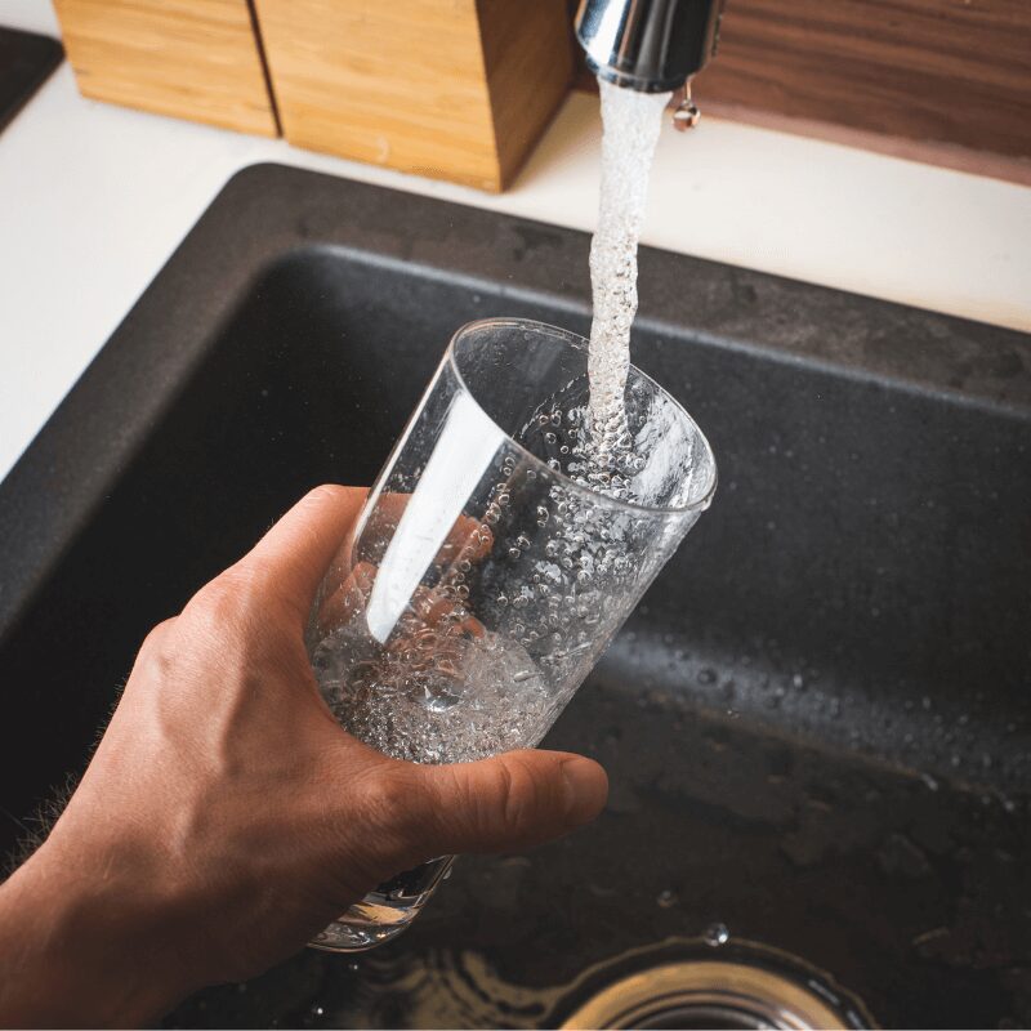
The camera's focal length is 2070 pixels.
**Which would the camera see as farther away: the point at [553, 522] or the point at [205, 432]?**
point at [205, 432]

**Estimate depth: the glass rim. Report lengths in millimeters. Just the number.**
452

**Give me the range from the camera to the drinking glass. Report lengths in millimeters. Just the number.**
476

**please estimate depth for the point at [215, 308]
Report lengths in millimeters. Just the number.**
642

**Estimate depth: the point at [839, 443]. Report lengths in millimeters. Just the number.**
624

